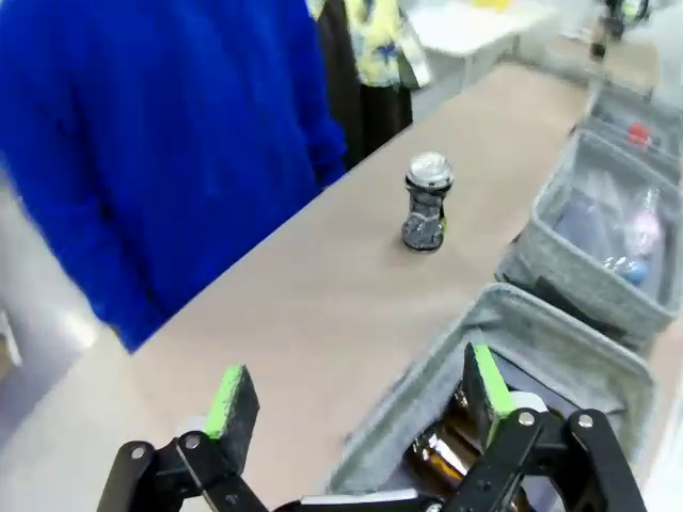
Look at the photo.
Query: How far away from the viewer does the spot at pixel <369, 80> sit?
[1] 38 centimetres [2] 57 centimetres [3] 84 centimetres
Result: 3
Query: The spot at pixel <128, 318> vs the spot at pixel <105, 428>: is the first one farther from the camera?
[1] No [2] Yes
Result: 2
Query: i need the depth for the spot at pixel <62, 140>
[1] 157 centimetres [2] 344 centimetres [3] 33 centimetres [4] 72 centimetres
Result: 3
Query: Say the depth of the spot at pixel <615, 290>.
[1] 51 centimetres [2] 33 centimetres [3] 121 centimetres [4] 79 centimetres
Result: 2
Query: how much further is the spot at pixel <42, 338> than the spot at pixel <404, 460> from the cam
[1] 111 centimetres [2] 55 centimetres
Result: 1
